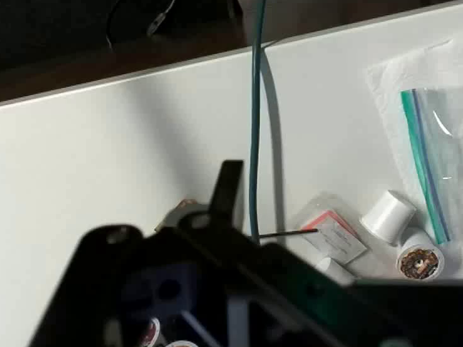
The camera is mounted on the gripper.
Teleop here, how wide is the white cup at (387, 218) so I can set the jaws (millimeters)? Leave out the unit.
50
